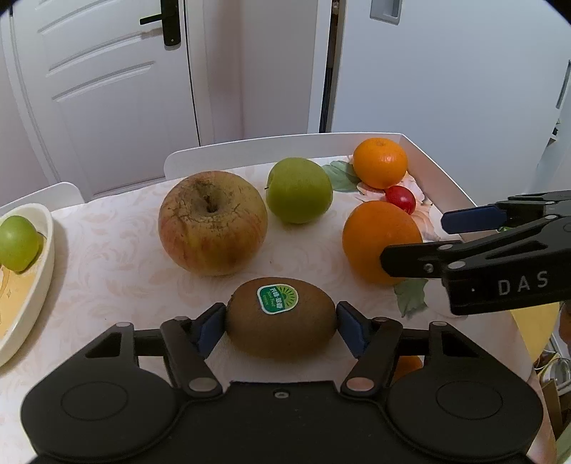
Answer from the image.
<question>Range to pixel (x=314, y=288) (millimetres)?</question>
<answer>141 mm.</answer>
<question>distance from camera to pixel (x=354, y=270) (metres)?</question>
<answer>0.194 m.</answer>
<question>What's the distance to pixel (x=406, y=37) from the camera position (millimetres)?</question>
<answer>242 mm.</answer>
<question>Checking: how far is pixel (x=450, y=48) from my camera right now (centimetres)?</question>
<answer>25.8 cm.</answer>
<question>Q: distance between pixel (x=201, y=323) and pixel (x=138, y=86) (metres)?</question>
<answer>1.088 m.</answer>
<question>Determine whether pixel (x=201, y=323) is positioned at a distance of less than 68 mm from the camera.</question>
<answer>No.</answer>
